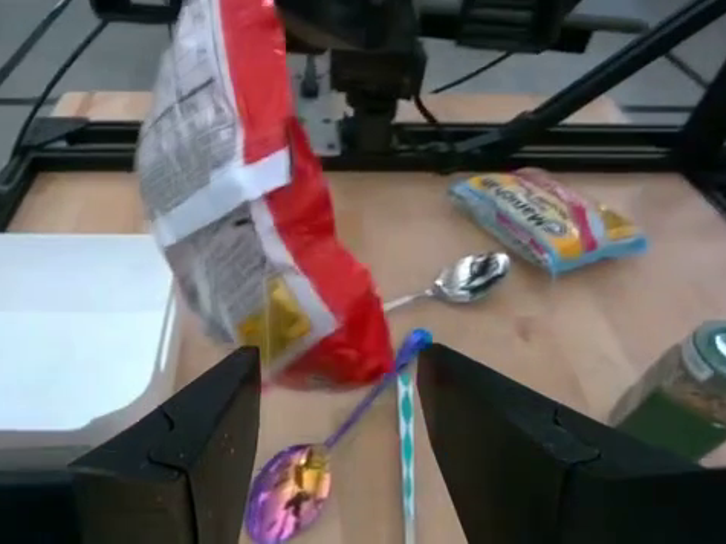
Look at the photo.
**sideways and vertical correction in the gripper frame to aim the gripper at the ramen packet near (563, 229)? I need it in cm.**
22 centimeters to the right and 5 centimeters down

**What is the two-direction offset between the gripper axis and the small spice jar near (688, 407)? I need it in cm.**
21 centimeters to the right and 11 centimeters down

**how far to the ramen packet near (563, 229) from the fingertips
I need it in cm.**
38 centimeters

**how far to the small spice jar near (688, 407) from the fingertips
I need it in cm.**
27 centimeters

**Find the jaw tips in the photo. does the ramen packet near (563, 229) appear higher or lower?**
higher

